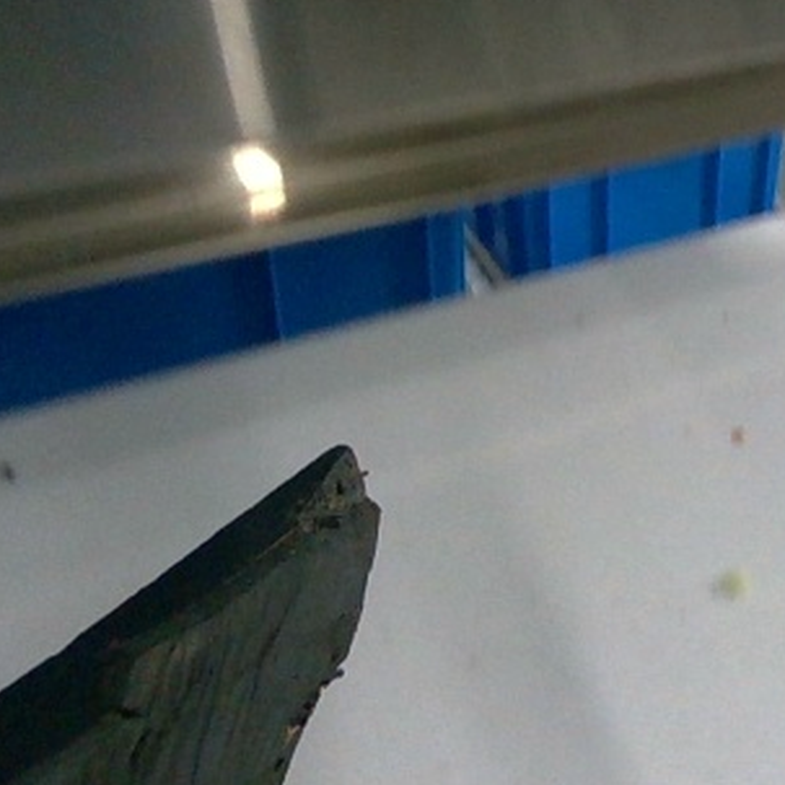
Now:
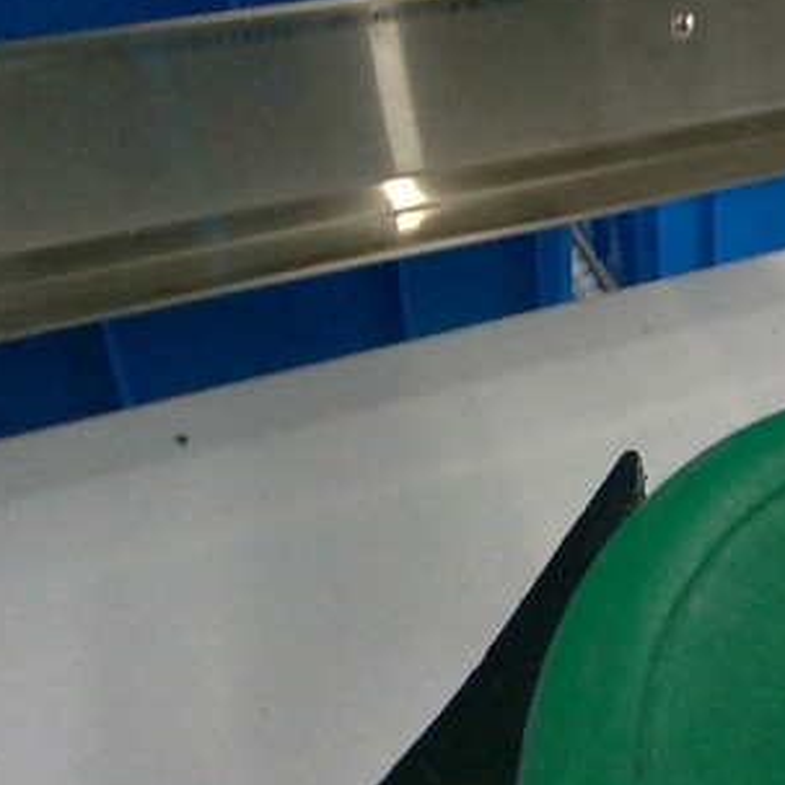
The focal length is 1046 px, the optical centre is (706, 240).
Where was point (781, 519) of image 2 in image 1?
moved
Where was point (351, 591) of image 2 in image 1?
hidden
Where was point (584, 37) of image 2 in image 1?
out of view
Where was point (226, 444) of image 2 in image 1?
[68, 474]
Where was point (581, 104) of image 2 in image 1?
[516, 53]
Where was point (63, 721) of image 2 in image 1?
out of view
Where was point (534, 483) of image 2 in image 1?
[462, 506]
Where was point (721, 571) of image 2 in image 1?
moved
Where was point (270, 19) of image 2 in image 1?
out of view
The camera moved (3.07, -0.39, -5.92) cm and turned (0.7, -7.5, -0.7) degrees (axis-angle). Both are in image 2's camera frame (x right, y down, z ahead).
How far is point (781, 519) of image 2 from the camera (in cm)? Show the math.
Match in image 1: it moved, so can't triangulate
Depth by eye: about 8.1 cm
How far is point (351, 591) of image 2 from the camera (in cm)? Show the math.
Match in image 1: hidden, so can't triangulate
Depth by eye: about 36.8 cm
